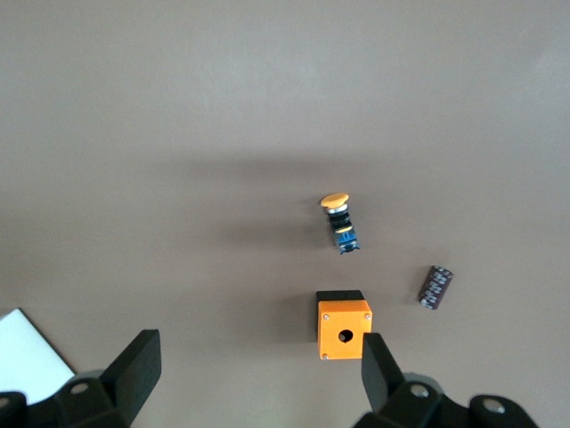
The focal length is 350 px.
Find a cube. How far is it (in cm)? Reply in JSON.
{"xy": [345, 329], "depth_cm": 49.7}
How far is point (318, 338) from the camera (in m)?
0.507
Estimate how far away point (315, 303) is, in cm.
54.5
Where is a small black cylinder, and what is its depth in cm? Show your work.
Location: (435, 287)
Endpoints: (425, 306), (443, 268)
Span in the image = sqrt((443 - 425)^2 + (306 - 268)^2) = 42 px
Real span: about 6.6 cm
Depth = focal length * real span / span in the image = 350 * 6.6 / 42 = 55.0 cm
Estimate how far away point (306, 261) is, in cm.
52.4
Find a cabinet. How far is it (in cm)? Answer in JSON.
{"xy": [27, 358], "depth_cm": 49.9}
